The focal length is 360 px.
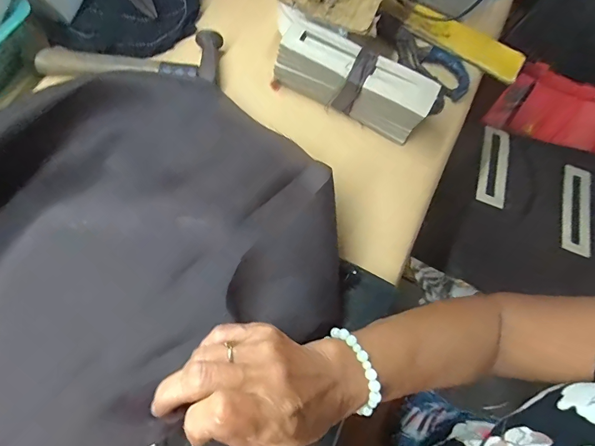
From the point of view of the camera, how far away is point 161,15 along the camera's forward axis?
0.398 metres

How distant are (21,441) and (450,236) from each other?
58.1 centimetres

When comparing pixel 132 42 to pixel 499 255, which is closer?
pixel 132 42

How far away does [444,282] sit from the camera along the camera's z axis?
1.968ft

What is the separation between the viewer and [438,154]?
1.383 feet

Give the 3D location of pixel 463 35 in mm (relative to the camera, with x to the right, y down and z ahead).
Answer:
(191, -220, 447)

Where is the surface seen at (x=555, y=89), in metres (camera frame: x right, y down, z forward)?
(0.454, -0.238, 0.693)

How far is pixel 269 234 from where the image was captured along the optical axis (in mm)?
312

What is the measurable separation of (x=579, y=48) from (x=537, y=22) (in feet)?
0.260

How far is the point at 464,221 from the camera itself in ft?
1.934

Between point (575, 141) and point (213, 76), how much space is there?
28.15 inches

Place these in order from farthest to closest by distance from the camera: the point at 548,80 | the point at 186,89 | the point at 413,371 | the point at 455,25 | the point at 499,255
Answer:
the point at 548,80
the point at 499,255
the point at 455,25
the point at 186,89
the point at 413,371

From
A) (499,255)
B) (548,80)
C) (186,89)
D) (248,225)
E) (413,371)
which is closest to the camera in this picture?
(413,371)

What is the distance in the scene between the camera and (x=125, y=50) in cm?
37.9

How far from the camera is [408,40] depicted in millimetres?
440

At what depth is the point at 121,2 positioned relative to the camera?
388 millimetres

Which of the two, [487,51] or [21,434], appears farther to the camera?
[487,51]

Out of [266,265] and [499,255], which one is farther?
[499,255]

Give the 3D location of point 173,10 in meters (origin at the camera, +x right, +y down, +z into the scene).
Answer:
(-0.142, -0.241, 0.399)

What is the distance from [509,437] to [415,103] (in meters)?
0.274

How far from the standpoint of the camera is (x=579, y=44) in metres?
0.647

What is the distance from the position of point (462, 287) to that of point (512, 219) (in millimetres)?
146

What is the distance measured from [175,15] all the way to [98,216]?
254 mm
